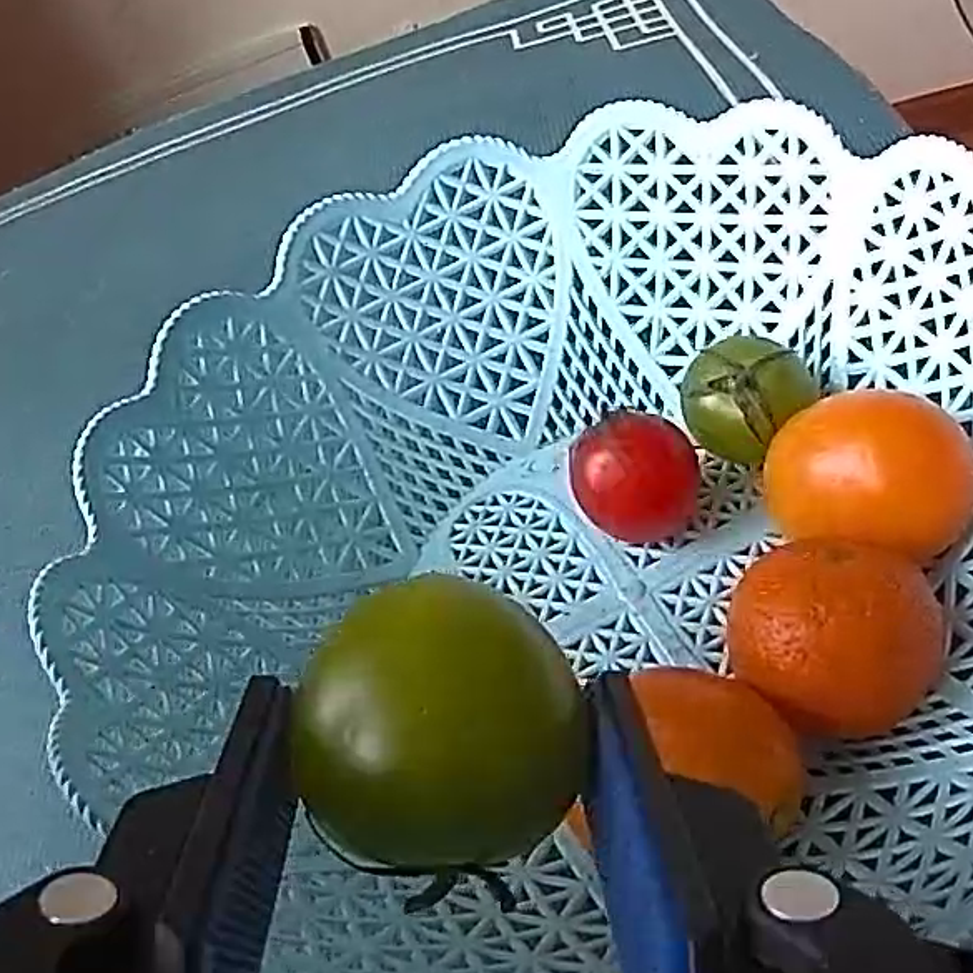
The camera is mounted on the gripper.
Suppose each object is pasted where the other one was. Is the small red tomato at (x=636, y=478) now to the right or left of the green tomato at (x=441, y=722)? left
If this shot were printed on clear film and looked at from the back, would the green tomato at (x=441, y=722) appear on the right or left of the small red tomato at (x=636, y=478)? right
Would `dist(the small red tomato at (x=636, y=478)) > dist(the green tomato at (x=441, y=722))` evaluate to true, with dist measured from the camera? yes
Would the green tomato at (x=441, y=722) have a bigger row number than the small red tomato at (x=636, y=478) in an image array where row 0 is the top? yes
